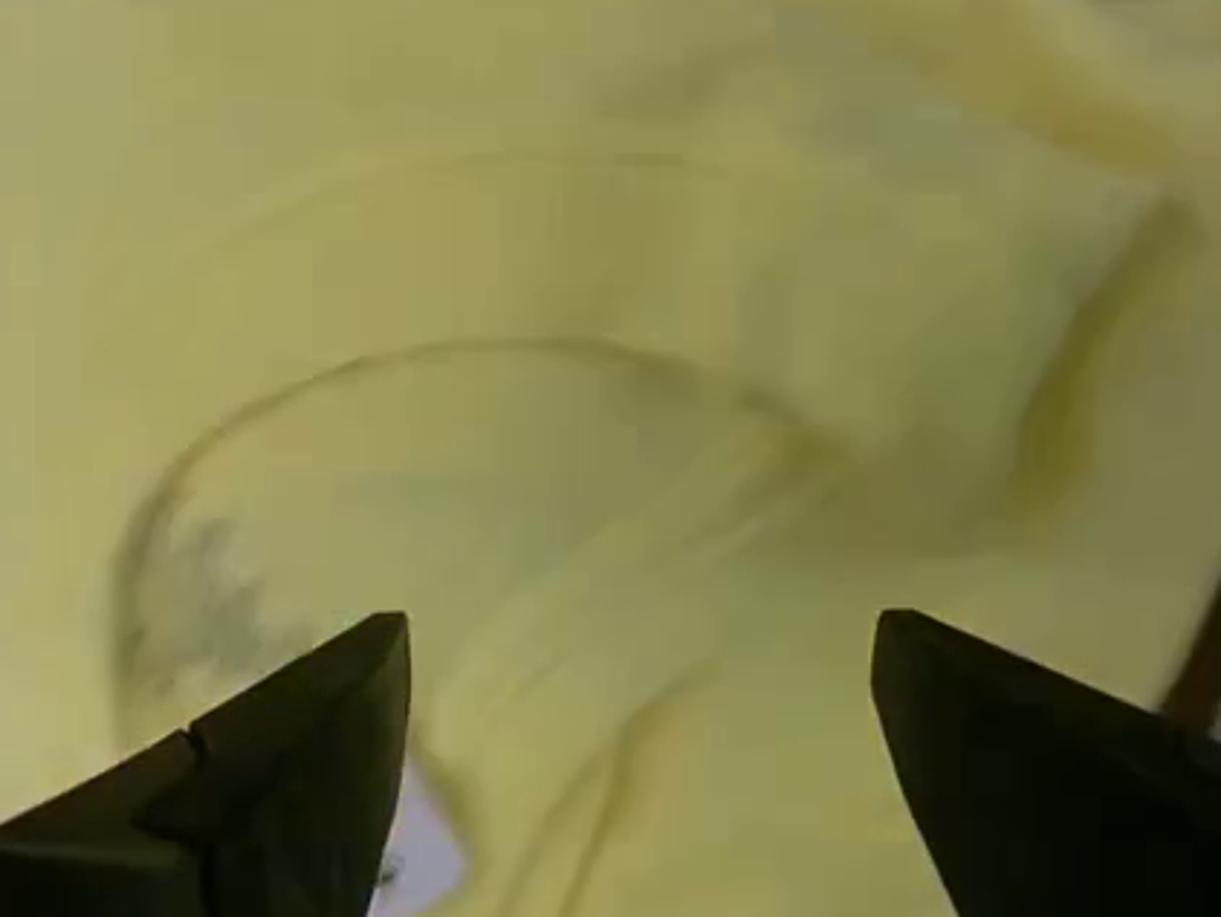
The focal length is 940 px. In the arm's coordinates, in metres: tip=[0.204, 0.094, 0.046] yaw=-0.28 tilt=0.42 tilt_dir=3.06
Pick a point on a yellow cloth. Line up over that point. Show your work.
Yellow cloth: pixel (574, 397)
Where the gripper would land: (702, 546)
Gap right in the image ≈ -0.019 m
Gap up in the image ≈ 0.020 m
Image right, in the arm's axes = (cos(yaw), sin(yaw)) = (cos(-0.28), sin(-0.28)) = (0.961, -0.276)
Image up, in the arm's axes = (-sin(yaw), cos(yaw)) = (0.276, 0.961)
Move = gap right * image right + gap up * image up = -0.019 * (0.961, -0.276) + 0.020 * (0.276, 0.961) = (-0.013, 0.024) m
Goal = tip + move = (0.204, 0.094) + (-0.013, 0.024) = (0.191, 0.118) m
Distance to move = sqrt((-0.013)^2 + 0.024^2) = 0.027 m
Lined up already (within 0.02 m)? 0.027 >= 0.02, so no
